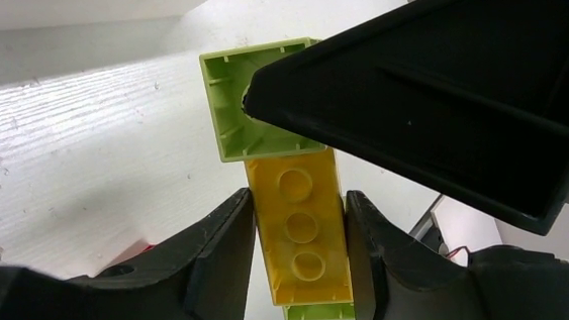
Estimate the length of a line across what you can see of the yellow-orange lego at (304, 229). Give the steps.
Physical size ≈ 3.0 cm
Opposite edges: (259, 237), (342, 224)
Apparent size = sqrt((342 - 259)^2 + (237 - 224)^2) = 84 px
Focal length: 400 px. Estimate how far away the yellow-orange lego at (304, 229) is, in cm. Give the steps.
Depth = focal length * physical size / apparent size = 400 * 3.0 / 84 = 14.3 cm
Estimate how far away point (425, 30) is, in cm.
9.6
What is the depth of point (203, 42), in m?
0.295
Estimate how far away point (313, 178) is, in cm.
13.6
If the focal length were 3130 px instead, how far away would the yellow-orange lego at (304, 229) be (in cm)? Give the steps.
Depth = focal length * physical size / apparent size = 3130 * 3.0 / 84 = 111.8 cm
